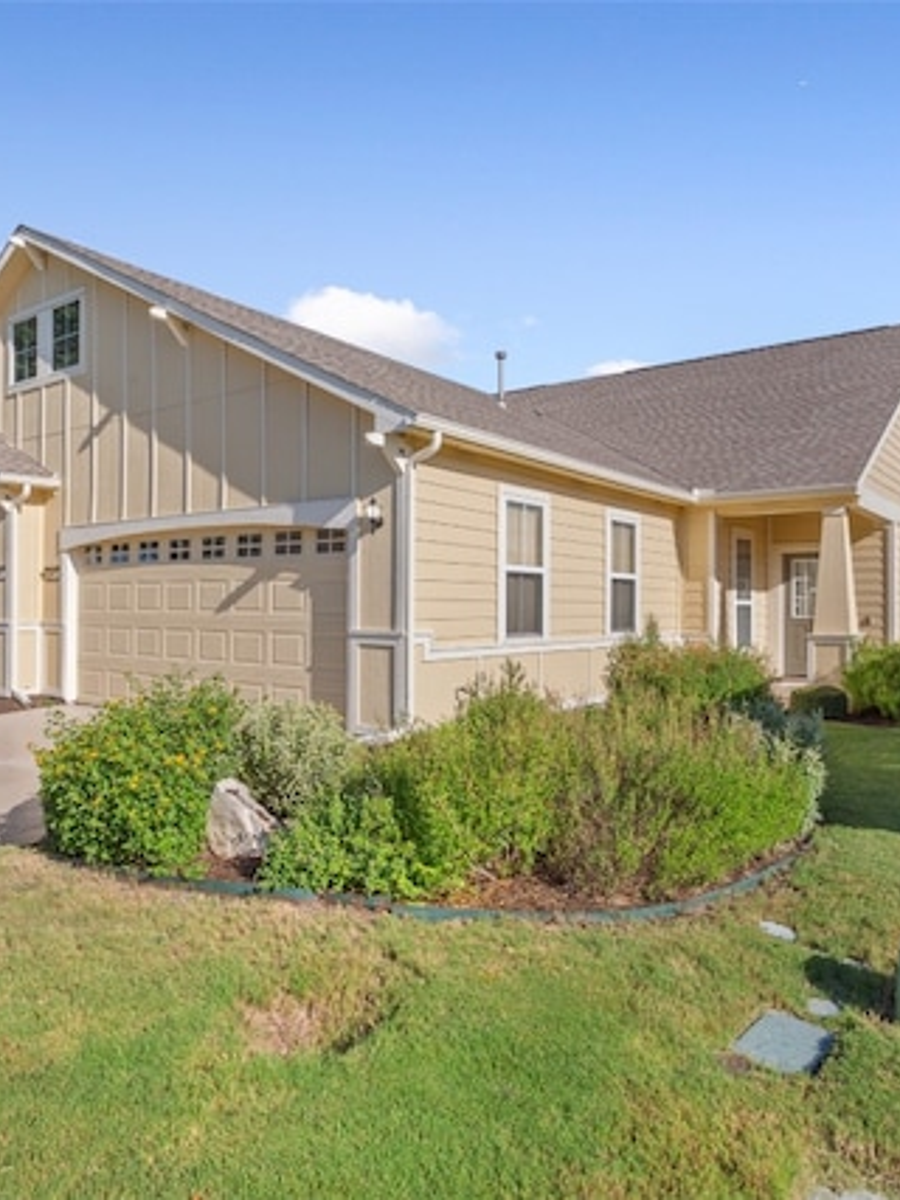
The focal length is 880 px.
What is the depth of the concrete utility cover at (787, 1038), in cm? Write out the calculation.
Edges: (743, 1031), (821, 1063)
True size ≈ 31.3 cm
Size in pixels = √((821 − 743)² + (1063 − 1031)²) = 84 px
Depth = focal length × true size / size in pixels = 880 × 31.3 / 84 = 327.9 cm
